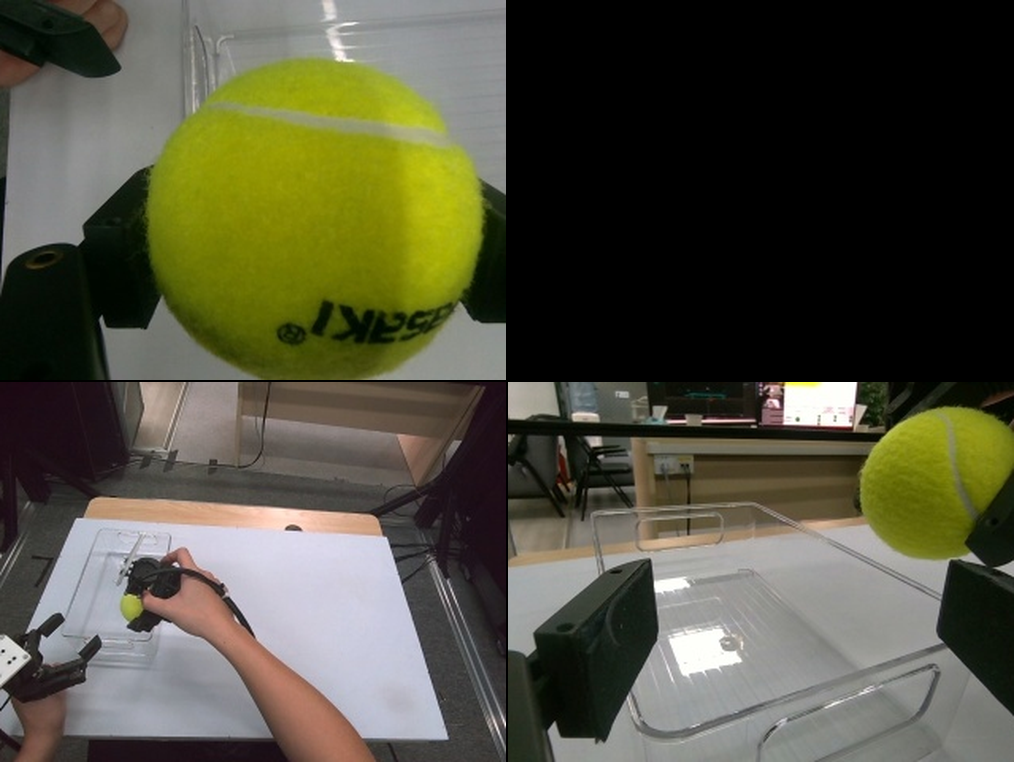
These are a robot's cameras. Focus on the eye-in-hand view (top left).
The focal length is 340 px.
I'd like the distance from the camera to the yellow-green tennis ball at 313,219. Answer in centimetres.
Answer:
5.5
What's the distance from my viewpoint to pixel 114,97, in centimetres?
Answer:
23.3
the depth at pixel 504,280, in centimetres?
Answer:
7.5
